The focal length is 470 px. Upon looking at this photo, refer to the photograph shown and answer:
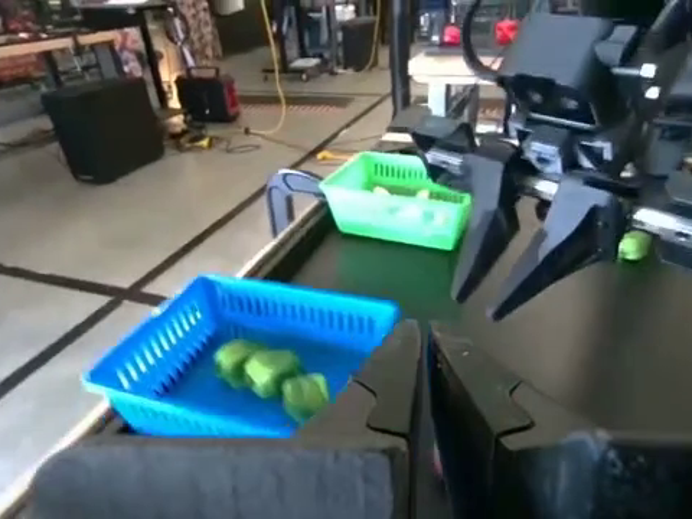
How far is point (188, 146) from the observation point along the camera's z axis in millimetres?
3838

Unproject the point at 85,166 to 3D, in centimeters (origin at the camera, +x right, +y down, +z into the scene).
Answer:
(-173.9, -62.4, 327.5)

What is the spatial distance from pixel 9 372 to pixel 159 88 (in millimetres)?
3342

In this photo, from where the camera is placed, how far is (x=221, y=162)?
3514 millimetres

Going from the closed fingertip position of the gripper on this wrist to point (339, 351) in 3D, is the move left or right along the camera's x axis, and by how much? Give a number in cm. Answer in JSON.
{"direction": "left", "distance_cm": 2.3}

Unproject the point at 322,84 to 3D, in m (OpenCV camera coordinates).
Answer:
(-0.252, -1.925, 5.178)

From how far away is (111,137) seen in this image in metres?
3.288

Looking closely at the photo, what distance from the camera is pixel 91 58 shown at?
12.464 feet

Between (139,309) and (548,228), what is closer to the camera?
(548,228)

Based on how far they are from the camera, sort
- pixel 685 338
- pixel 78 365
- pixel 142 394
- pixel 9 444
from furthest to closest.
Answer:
1. pixel 78 365
2. pixel 9 444
3. pixel 685 338
4. pixel 142 394

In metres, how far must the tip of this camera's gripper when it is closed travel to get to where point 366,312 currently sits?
0.197

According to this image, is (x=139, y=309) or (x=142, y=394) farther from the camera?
(x=139, y=309)

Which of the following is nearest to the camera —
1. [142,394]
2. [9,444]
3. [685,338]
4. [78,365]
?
[142,394]

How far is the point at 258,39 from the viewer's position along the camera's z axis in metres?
5.249

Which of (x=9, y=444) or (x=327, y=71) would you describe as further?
(x=327, y=71)

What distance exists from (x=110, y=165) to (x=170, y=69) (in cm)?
174.8

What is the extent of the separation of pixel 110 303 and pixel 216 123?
2674 millimetres

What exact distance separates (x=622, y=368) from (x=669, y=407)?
3.8 cm

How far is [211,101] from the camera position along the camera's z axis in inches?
166.36

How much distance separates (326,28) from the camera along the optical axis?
5.113 m

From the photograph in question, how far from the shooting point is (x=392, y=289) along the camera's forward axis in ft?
1.349

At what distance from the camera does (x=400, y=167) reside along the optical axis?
0.548 m

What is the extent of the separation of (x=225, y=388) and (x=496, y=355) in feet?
0.623

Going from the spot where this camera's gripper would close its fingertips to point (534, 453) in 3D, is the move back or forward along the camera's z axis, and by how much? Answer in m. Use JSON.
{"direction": "back", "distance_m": 0.058}

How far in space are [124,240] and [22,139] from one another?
2012 mm

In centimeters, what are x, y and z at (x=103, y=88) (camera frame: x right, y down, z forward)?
(-158.5, -112.0, 319.0)

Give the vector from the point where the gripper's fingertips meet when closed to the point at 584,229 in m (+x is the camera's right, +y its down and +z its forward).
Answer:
(0.101, -0.035, 0.118)
